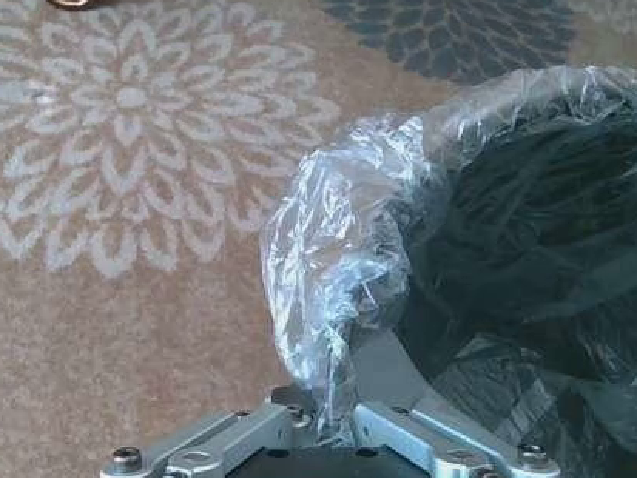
In this image, the depth of the spot at (383, 310) is roughly 6.5 inches.
In this image, the depth of the grey plastic bag @ (344, 249) is roughly 6.5 inches.
In this image, the depth of the spot at (434, 60) is roughly 31.1 inches.
In this image, the depth of the spot at (289, 85) is roughly 28.0 inches.
In this image, the depth of the spot at (560, 23) is roughly 35.0 inches.
In this image, the depth of the spot at (596, 212) is roughly 9.2 inches.
Between the spot at (438, 85) and the spot at (252, 181), the one lying at greater depth is the spot at (438, 85).
